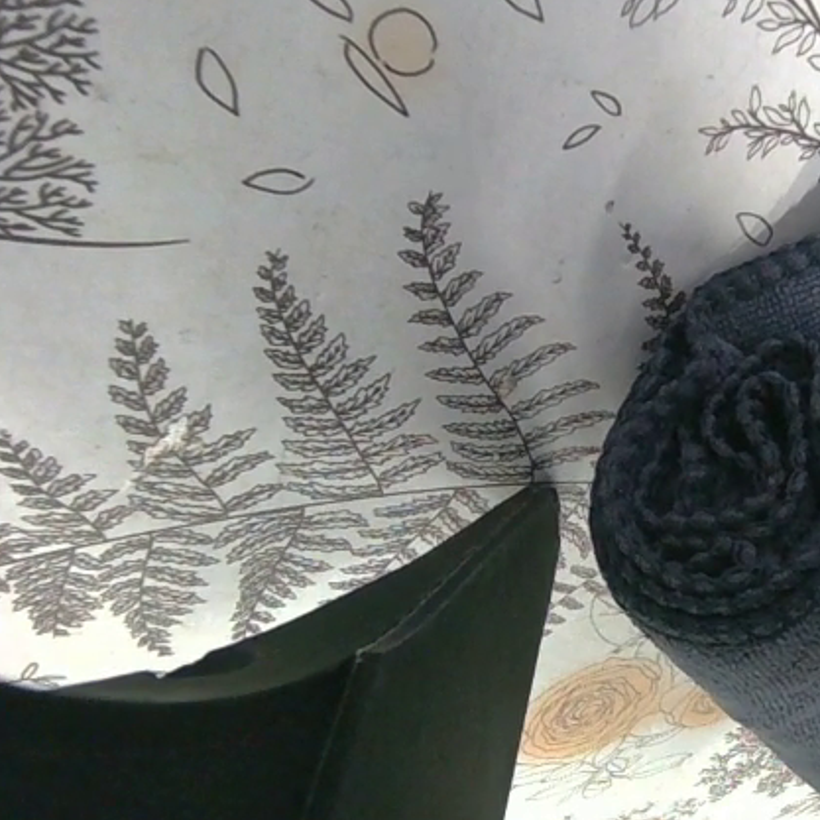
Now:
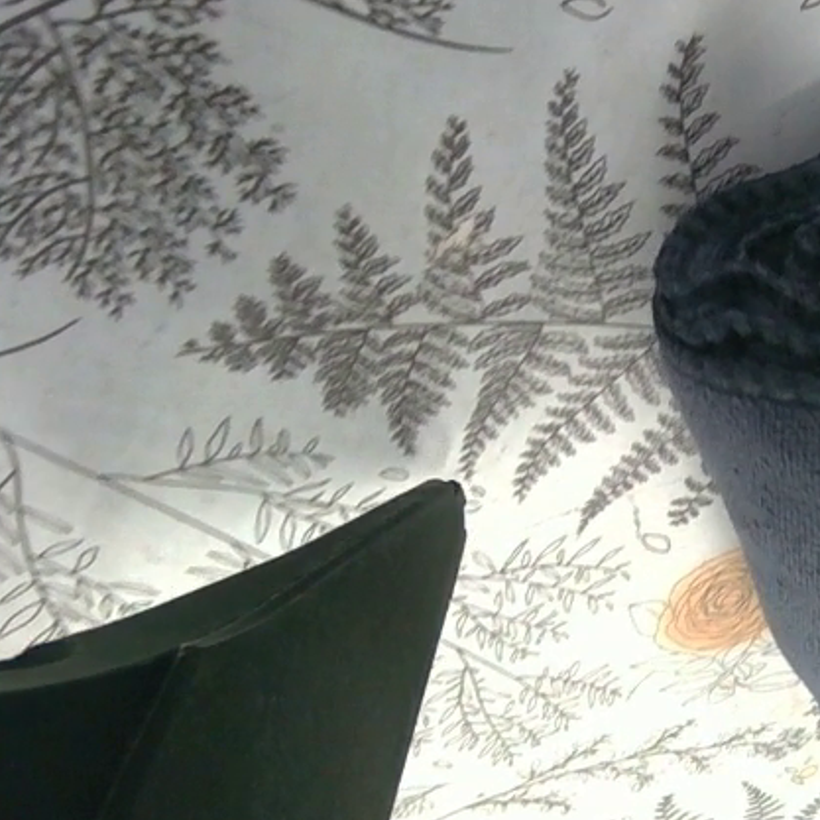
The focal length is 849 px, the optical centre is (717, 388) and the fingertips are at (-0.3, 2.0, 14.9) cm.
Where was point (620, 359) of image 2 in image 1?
[410, 524]
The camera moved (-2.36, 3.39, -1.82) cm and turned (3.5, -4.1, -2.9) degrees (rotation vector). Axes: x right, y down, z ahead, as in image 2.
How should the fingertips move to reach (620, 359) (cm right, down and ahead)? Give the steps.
Same point in image 1: (410, 524)
Lens distortion: small
With the camera's turn undone = (410, 524) rotated by (-3.5, 4.1, 2.9) degrees = (466, 560)
Shift in y = 560 - 359 = 201 px
Pixels from centre = 560 - 388 = 172 px
Depth = (focal length · move down - pixels from centre · move ahead) / shift = (849 · 3.39 - 172 · (-1.82)) / 201 = (2878.11 - (-313.04)) / 201 = 3191.15 / 201 = 15.9 cm
Right of the camera = (x - centre x) · depth / focal length = (620 - 717) · 15.9 / 849 = -1.8 cm
Down from the camera = (y - centre y) · depth / focal length = (359 - 388) · 15.9 / 849 = -0.5 cm
From the fingertips = (right, down, depth) - fingertips = (-1.8, -0.5, 15.9) - (-0.3, 2.0, 14.9) = (-1.5, -2.5, 1.0) cm
Between the fingers? no
